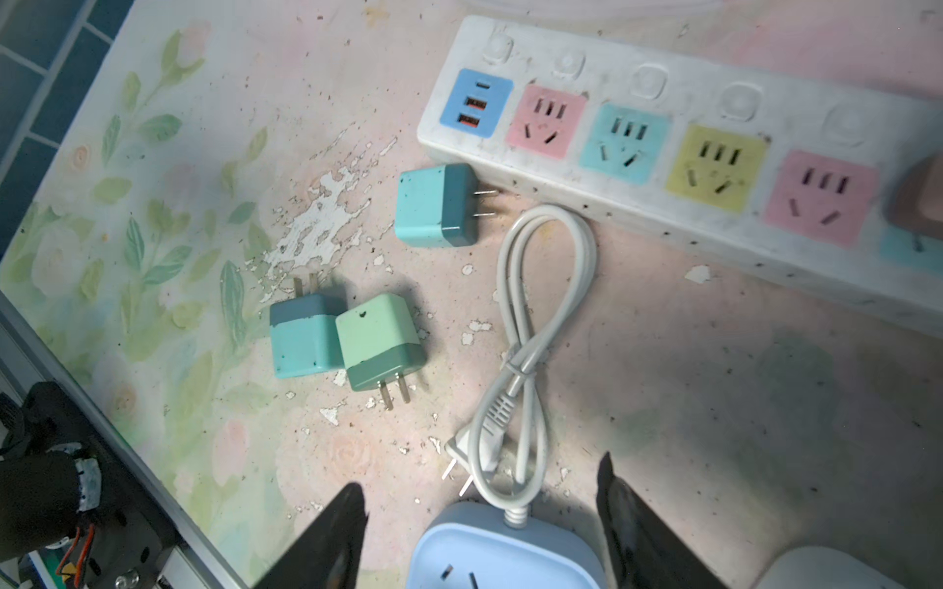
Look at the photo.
does the gripper's pointing line pass within 3 cm of the white plug located at <502, 408>
Return JSON.
Answer: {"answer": false}
Operator question: is the green plug located at <384, 354> to the gripper's left in this view? Return JSON.
Answer: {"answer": true}
Sideways adjustment for the white power strip located at <764, 164>? Measure in centimetres. Return JSON. Count right as positive.
Answer: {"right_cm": 13.1}
What is the distance that the fingertips are from the blue-teal plug located at <302, 317>? Measure in centimetres. Return JSON.
Answer: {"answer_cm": 16.2}
Up or down, and how much, to bring the fingers in line with the white power strip located at <764, 164> in the wrist camera picture? Measure in centimetres. Return JSON. Use signs: + is up.
Answer: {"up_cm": 7.4}
how far do I still have to push forward to be even with the green plug located at <384, 354>
Measure in centimetres. Return JSON.
Answer: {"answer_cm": 9.5}
how much further does the gripper need to advance to be level with the white power strip located at <764, 164>
Measure in centimetres. Return JSON.
Answer: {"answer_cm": 10.1}
How far ahead of the fingertips, in the direction they point, is the white plug located at <502, 408>? Measure in centimetres. Return JSON.
Answer: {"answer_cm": 7.5}
